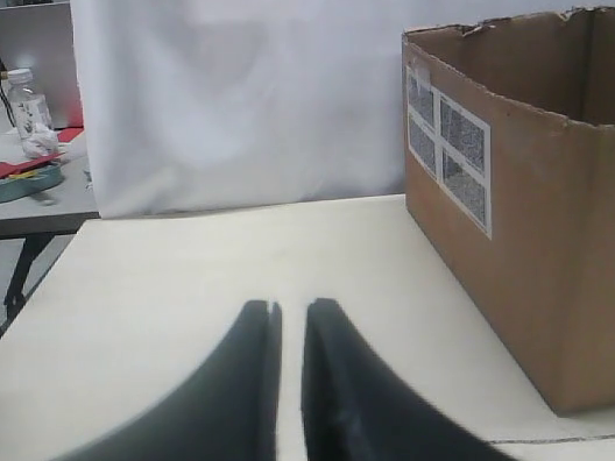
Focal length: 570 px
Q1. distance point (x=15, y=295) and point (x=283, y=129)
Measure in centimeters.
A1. 73.8

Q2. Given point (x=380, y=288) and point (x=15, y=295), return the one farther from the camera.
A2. point (x=15, y=295)

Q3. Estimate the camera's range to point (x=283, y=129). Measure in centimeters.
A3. 66.5

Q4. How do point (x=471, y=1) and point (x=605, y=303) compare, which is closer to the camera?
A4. point (x=605, y=303)

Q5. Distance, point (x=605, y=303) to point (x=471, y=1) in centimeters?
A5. 40.3

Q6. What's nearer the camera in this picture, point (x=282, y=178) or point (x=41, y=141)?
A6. point (x=282, y=178)

